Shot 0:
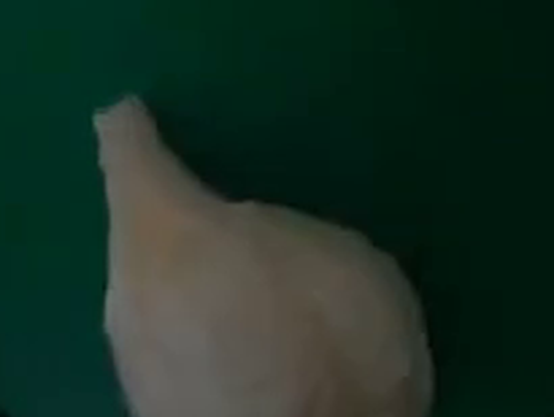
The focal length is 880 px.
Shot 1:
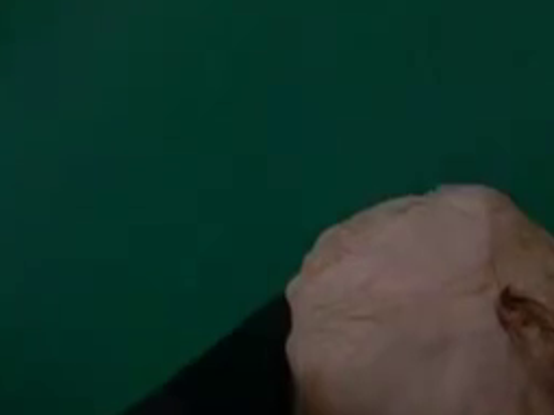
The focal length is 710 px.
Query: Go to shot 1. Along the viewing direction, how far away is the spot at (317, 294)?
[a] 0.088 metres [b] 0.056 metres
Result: a
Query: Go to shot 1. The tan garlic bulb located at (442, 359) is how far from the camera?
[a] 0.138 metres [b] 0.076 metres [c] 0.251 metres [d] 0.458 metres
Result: b
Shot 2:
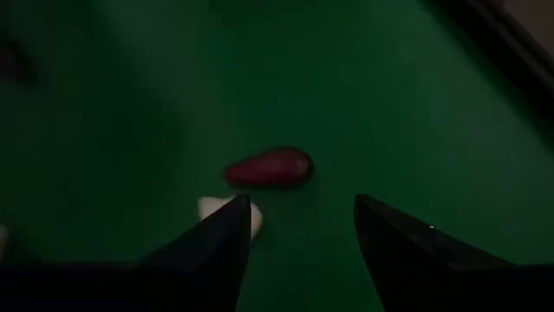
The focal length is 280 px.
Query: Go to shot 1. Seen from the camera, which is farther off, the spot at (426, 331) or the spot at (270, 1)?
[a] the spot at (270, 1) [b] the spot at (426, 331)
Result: a
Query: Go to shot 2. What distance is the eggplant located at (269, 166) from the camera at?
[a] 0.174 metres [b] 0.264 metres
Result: a
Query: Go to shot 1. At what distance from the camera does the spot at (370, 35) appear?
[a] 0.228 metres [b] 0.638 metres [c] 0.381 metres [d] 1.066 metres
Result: a
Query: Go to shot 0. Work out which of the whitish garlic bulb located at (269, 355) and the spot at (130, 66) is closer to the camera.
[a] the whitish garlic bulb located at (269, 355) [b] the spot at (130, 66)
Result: a
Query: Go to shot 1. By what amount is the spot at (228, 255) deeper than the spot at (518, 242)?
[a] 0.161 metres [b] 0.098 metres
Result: a
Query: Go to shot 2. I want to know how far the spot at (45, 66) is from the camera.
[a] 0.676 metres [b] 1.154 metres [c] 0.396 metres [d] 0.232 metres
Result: d
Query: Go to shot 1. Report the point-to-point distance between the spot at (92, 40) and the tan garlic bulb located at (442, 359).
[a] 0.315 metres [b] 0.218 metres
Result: b
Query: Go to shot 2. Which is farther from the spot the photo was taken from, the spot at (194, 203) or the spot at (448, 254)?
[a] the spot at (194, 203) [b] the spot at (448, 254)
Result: a
